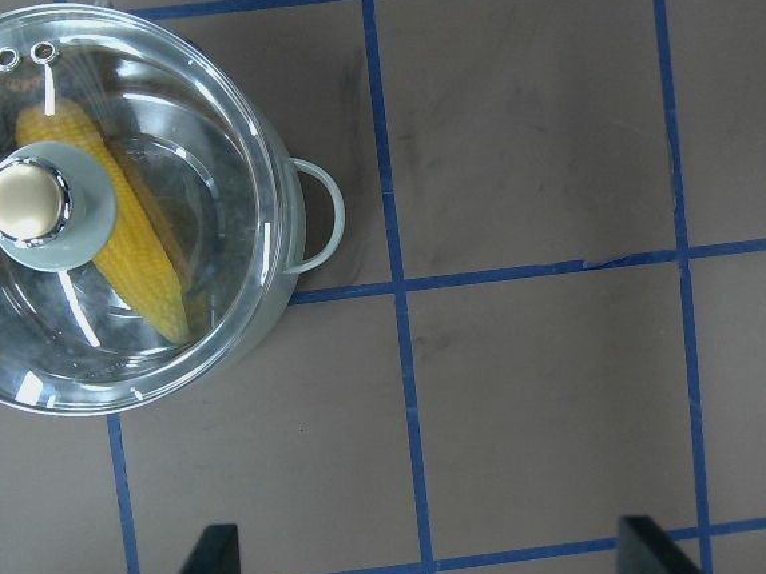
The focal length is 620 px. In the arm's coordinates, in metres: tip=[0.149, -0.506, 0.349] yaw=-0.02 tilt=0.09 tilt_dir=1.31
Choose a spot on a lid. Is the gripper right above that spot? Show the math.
Lid: at (202, 171)
Where the gripper would land: (384, 373)
Gap right in the picture ≈ -0.125 m
Gap up in the picture ≈ 0.151 m
Picture right, in the arm's axes = (cos(yaw), sin(yaw)) = (cos(-0.02), sin(-0.02)) = (1.000, -0.020)
Picture up, in the arm's axes = (-sin(yaw), cos(yaw)) = (0.020, 1.000)
Move = gap right * picture right + gap up * picture up = -0.125 * (1.000, -0.020) + 0.151 * (0.020, 1.000) = (-0.122, 0.153) m
Target = tip + move = (0.149, -0.506) + (-0.122, 0.153) = (0.027, -0.353) m
Length of the move = sqrt((-0.122)^2 + 0.153^2) = 0.196 m
Lined up (within 0.02 m)? 0.196 >= 0.02, so no
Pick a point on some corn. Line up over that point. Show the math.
Corn: at (135, 258)
Where the gripper would land: (384, 373)
Gap right in the picture ≈ -0.164 m
Gap up in the picture ≈ 0.090 m
Picture right, in the arm's axes = (cos(yaw), sin(yaw)) = (cos(-0.02), sin(-0.02)) = (1.000, -0.020)
Picture up, in the arm's axes = (-sin(yaw), cos(yaw)) = (0.020, 1.000)
Move = gap right * picture right + gap up * picture up = -0.164 * (1.000, -0.020) + 0.090 * (0.020, 1.000) = (-0.162, 0.093) m
Target = tip + move = (0.149, -0.506) + (-0.162, 0.093) = (-0.013, -0.413) m
Length of the move = sqrt((-0.162)^2 + 0.093^2) = 0.187 m
Lined up before moving (within 0.02 m)? 0.187 >= 0.02, so no
